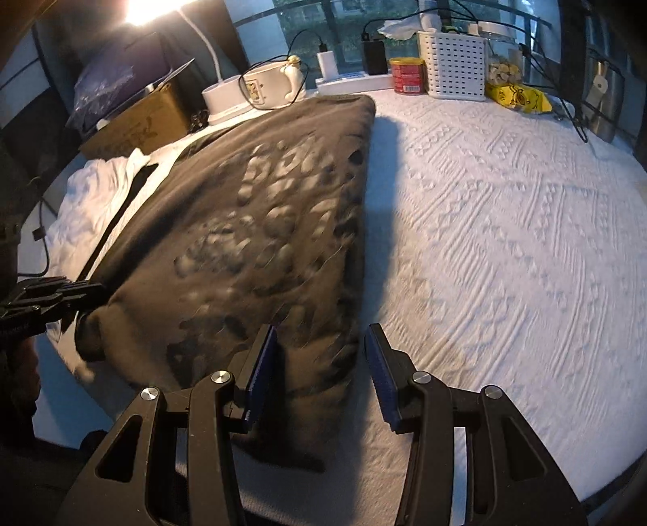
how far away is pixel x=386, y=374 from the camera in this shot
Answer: Roughly 79 mm from the viewpoint.
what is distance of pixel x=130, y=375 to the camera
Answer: Roughly 109 mm.
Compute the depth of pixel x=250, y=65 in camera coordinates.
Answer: I'd say 406 mm.
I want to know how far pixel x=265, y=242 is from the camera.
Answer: It's roughly 148 mm from the lens.
